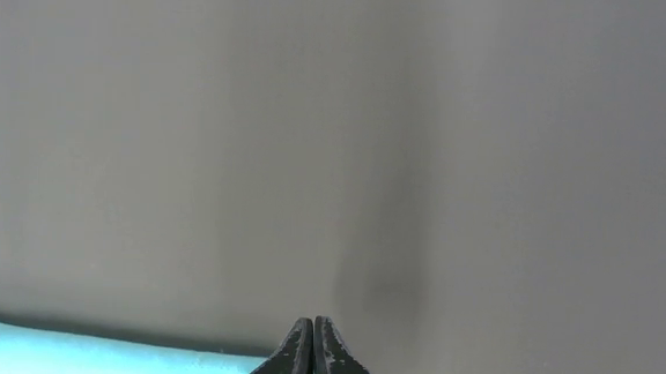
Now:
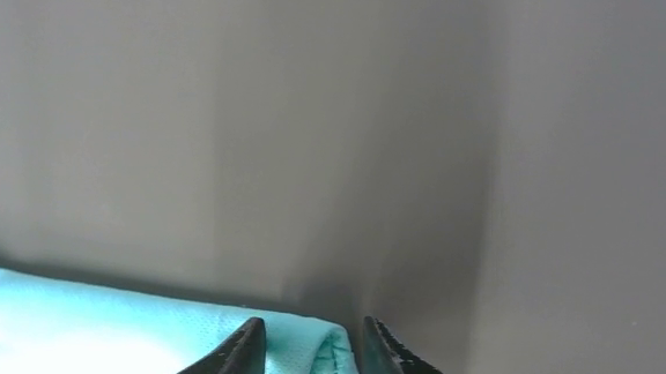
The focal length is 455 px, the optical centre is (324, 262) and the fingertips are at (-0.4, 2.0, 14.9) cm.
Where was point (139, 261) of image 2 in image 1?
[124, 312]
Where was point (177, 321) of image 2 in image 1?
[162, 366]
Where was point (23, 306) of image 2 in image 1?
[11, 356]
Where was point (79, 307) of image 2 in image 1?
[67, 356]
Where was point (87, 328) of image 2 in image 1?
out of view
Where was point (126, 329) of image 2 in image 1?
out of view
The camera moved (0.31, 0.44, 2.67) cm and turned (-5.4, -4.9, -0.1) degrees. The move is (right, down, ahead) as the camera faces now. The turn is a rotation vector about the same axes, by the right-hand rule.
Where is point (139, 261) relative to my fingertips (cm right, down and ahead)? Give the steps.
Same point in image 1: (124, 312)
Lens distortion: small
With the camera's turn undone = (124, 312) rotated by (5.4, 4.9, 0.1) degrees = (170, 268)
Shift in x = 170 - 139 = 31 px
Pixels from centre = 170 - 324 = -154 px
Depth = (focal length × move right - pixels from centre × move ahead) / shift = (455 × 0.31 - (-154) × 2.67) / 31 = (141.05 - (-411.18)) / 31 = 552.23 / 31 = 17.8 cm
Right of the camera = (x - centre x) × depth / focal length = (139 - 324) × 17.8 / 455 = -7.2 cm
Down from the camera = (y - centre y) × depth / focal length = (261 - 262) × 17.8 / 455 = 0.0 cm
Offset = (right, down, depth) - fingertips = (-7.2, 0.0, 17.8) - (-0.4, 2.0, 14.9) = (-6.8, -2.0, 2.9) cm
Would closing now pinch that exact spot? no
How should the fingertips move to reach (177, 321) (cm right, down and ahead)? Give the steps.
Same point in image 1: (162, 366)
Lens distortion: small
With the camera's turn undone = (162, 366) rotated by (5.4, 4.9, 0.1) degrees = (207, 319)
Shift in x = 207 - 177 = 30 px
Pixels from centre = 207 - 324 = -117 px
Depth = (focal length × move right - pixels from centre × move ahead) / shift = (455 × 0.31 - (-117) × 2.67) / 30 = (141.05 - (-312.39)) / 30 = 453.44 / 30 = 15.1 cm
Right of the camera = (x - centre x) × depth / focal length = (177 - 324) × 15.1 / 455 = -4.9 cm
Down from the camera = (y - centre y) × depth / focal length = (321 - 262) × 15.1 / 455 = 2.0 cm
Offset = (right, down, depth) - fingertips = (-4.9, 2.0, 15.1) - (-0.4, 2.0, 14.9) = (-4.5, 0.0, 0.2) cm
Would closing now pinch that exact spot? maybe
